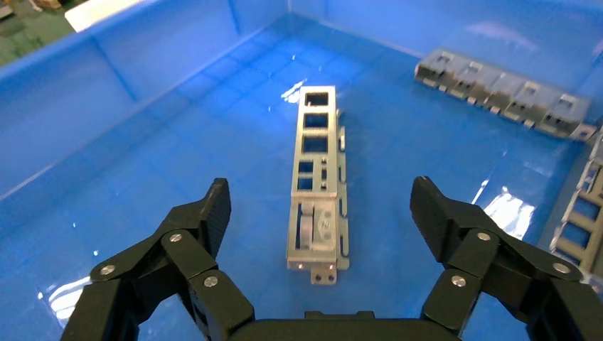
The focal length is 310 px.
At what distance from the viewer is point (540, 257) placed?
9.9 centimetres

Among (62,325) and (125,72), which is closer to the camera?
(62,325)

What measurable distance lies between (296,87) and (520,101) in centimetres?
16.9

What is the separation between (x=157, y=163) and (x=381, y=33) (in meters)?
0.231

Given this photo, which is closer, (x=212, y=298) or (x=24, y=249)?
(x=212, y=298)

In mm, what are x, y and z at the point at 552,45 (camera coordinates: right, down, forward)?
(172, -89, 211)

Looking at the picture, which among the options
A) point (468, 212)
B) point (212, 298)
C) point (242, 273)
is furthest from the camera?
point (242, 273)

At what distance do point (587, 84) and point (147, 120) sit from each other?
0.329 m

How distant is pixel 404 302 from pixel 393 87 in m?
0.173

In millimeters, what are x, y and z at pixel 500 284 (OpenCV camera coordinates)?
(67, 37, 104)

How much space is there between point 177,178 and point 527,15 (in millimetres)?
270

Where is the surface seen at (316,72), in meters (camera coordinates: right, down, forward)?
(0.013, -0.093, 0.281)

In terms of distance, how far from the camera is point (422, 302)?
166 millimetres

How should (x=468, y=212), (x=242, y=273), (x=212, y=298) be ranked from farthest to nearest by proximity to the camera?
(x=242, y=273), (x=468, y=212), (x=212, y=298)

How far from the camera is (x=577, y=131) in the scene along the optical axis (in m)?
0.203

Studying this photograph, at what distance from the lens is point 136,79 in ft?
0.842

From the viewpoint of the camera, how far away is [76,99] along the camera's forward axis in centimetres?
23.1

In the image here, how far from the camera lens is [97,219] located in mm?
208

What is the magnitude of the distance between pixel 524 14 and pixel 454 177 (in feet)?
0.407

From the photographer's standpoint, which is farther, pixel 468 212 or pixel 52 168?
pixel 52 168

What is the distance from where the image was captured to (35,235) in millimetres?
204

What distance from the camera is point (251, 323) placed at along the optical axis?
73mm

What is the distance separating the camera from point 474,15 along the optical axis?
9.13 inches
